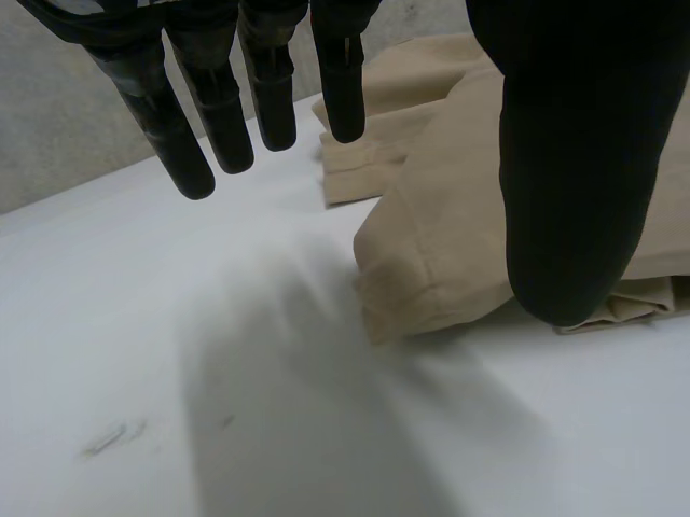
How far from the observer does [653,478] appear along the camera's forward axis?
4.28 inches

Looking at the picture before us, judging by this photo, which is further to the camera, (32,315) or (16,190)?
(16,190)

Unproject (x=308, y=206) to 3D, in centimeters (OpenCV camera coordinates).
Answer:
(-2.7, -4.1, 31.1)

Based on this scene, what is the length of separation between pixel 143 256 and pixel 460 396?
0.876 ft

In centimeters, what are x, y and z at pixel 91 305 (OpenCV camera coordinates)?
(-16.9, 2.9, 27.8)

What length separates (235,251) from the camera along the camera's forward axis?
0.283 meters

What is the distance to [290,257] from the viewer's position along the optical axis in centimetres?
25.5

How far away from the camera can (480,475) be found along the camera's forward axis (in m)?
0.121

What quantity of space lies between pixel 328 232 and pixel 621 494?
0.198m

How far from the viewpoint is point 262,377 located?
177mm

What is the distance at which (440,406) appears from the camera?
143 millimetres

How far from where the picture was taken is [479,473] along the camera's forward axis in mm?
121

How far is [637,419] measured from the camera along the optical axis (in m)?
0.122

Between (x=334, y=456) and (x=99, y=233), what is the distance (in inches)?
14.35

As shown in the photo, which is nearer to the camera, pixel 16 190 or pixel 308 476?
pixel 308 476

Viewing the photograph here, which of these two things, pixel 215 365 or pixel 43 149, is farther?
pixel 43 149

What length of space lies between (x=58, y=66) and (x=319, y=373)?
0.630 meters
